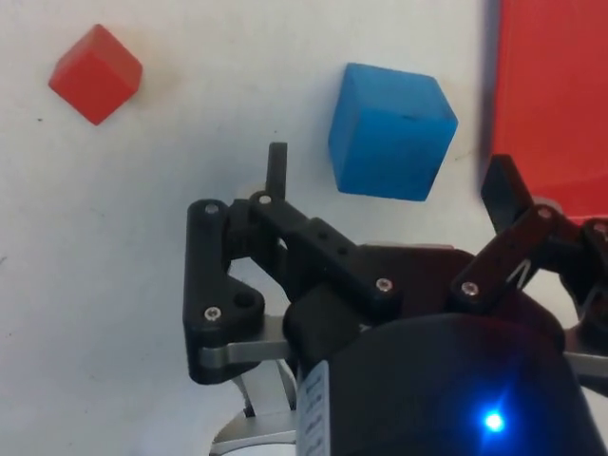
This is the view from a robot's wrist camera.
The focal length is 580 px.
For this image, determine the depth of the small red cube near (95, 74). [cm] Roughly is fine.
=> Looks like 27 cm.
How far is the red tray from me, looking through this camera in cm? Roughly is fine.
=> Estimated at 32 cm.
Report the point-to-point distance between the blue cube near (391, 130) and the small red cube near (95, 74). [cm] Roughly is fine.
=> I'd say 14 cm.
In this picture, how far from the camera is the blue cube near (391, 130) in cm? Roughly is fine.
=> The blue cube near (391, 130) sits about 27 cm away.
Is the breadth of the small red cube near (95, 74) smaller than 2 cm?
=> No.
